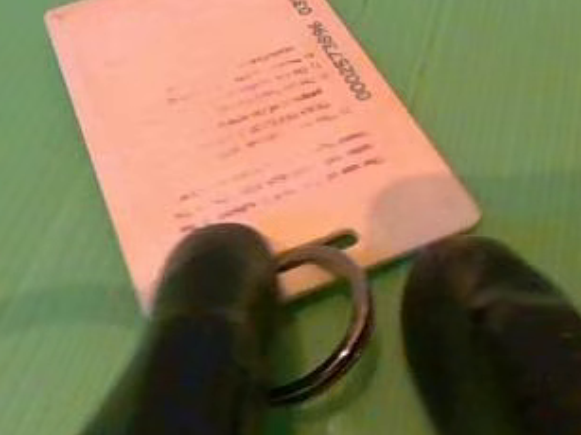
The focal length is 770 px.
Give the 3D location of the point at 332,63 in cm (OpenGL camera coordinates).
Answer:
(0.7, 2.7, -13.6)

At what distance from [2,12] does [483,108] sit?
4.18 inches

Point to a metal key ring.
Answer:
[328,330]

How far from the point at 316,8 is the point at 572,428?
0.100m

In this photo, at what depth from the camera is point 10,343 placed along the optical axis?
120 mm

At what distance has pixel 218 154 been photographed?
0.127m

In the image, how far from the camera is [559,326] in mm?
83

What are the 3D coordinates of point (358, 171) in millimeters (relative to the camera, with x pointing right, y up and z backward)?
(11, 7, -121)

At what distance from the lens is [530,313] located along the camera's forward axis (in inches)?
3.37

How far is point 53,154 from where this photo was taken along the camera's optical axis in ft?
0.458

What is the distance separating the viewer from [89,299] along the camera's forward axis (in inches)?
4.73

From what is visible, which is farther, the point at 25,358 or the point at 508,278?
the point at 25,358

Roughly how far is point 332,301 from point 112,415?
0.043m

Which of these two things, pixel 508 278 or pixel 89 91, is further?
pixel 89 91

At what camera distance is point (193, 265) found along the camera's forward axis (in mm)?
103

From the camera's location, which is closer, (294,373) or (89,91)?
(294,373)

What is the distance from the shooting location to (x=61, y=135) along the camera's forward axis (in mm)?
141

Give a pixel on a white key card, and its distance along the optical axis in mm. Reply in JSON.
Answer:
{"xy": [231, 103], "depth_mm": 133}

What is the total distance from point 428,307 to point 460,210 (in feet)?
0.069
